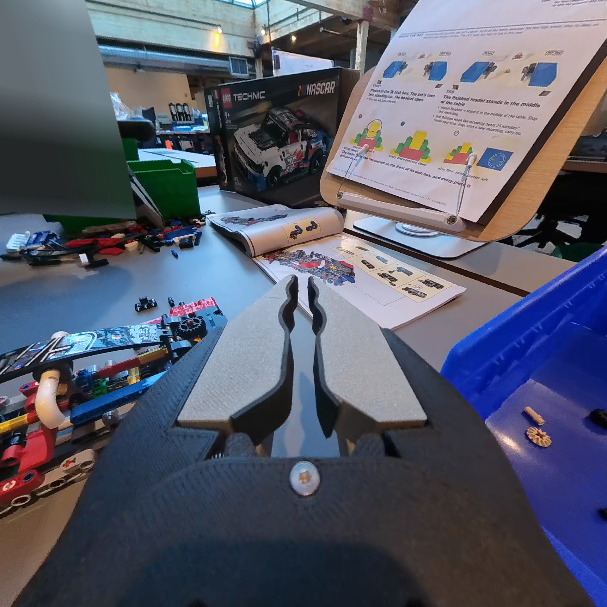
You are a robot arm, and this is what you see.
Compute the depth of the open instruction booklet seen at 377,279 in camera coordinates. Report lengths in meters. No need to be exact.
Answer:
Close to 0.36 m.
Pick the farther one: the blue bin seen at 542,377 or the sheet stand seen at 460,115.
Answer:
The sheet stand lies farther out.
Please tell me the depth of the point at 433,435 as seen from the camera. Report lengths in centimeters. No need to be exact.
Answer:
About 6 cm from the camera.
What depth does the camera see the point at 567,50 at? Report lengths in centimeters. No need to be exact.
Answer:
29 cm or so.
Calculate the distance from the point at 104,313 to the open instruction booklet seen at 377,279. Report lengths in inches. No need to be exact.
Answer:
Roughly 14 in.
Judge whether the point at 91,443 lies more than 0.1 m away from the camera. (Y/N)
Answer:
Y
